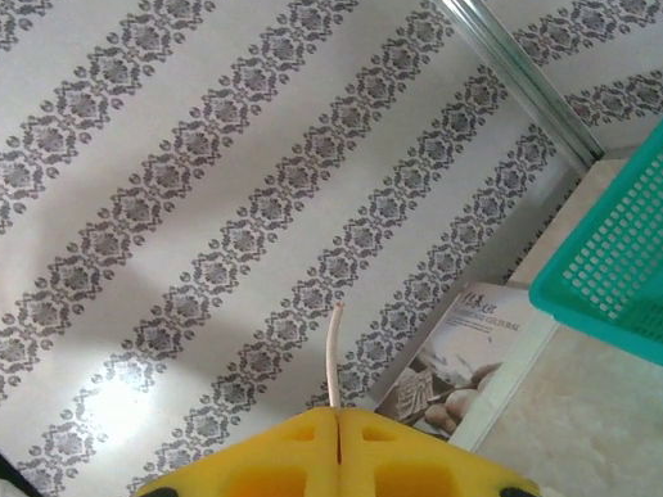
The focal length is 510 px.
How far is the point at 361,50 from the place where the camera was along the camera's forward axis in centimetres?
73.5

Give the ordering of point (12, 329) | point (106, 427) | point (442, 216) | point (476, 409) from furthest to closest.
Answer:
point (442, 216) > point (106, 427) > point (12, 329) > point (476, 409)

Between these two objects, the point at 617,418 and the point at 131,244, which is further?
the point at 131,244

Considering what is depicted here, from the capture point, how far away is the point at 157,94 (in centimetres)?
66.2

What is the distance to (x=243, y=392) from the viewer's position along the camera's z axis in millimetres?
736

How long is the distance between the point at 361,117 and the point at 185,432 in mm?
520

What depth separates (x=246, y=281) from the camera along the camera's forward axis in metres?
0.72

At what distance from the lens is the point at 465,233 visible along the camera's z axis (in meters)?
0.82

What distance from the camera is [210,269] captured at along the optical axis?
0.71m

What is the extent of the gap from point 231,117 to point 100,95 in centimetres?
16.7

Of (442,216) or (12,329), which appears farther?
(442,216)

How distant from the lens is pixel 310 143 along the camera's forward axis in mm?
728

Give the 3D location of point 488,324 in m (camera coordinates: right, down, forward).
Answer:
(0.207, 0.100, 0.664)

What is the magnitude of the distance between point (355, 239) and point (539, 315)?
281 mm

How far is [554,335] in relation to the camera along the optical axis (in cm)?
61.7

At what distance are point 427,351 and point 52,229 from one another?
0.53 metres

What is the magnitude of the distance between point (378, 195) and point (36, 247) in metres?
0.47

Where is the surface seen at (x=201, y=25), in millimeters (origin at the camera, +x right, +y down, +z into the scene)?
(-174, -298, 668)

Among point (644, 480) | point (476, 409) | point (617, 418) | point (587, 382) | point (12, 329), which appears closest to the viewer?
point (644, 480)

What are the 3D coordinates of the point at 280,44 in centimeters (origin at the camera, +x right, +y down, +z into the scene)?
(-7.1, -28.5, 70.1)

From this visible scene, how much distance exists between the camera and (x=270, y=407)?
0.75 m

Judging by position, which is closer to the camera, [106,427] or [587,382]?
[587,382]

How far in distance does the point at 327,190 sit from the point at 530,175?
35.4 cm
